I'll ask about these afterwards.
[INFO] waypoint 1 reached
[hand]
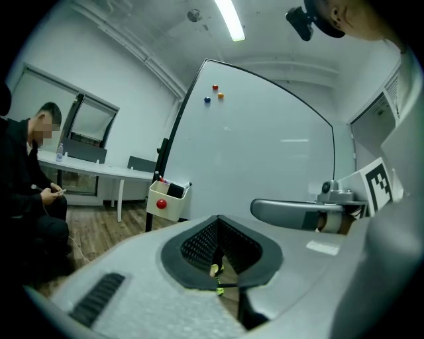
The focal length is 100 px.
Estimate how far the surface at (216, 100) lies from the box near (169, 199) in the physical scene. 0.461 meters.
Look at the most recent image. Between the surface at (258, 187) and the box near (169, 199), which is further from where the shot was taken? The surface at (258, 187).
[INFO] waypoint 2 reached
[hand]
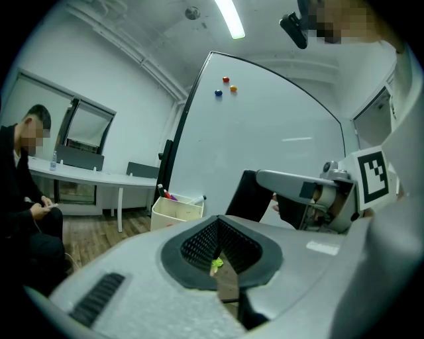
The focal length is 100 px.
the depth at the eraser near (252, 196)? 0.140 meters.
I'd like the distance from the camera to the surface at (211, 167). 0.315 meters.
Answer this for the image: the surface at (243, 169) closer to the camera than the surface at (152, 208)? No.
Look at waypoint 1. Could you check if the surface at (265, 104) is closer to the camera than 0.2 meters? No.
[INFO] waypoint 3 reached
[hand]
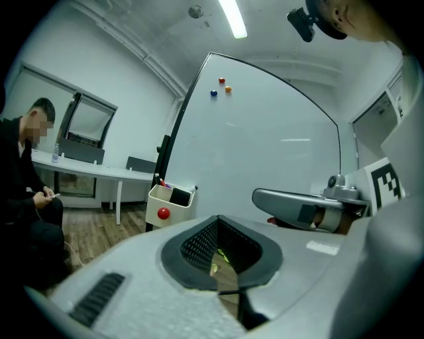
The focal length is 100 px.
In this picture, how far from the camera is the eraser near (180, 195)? 0.255 meters.
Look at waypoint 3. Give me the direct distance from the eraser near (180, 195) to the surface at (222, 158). 0.190 meters.
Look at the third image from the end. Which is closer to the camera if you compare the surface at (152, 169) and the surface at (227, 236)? The surface at (227, 236).
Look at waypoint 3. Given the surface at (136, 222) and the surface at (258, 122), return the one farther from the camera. The surface at (136, 222).
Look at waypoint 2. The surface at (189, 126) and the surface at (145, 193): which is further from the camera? The surface at (145, 193).
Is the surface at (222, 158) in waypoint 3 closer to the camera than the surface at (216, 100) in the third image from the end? Yes.
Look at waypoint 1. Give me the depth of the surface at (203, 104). 0.413 meters.
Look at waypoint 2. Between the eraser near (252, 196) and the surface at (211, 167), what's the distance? 0.192 meters.
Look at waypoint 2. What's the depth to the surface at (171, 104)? 2.087 meters.
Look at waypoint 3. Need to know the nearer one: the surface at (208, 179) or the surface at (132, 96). The surface at (208, 179).
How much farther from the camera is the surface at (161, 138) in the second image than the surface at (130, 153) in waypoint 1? 0.481 meters.
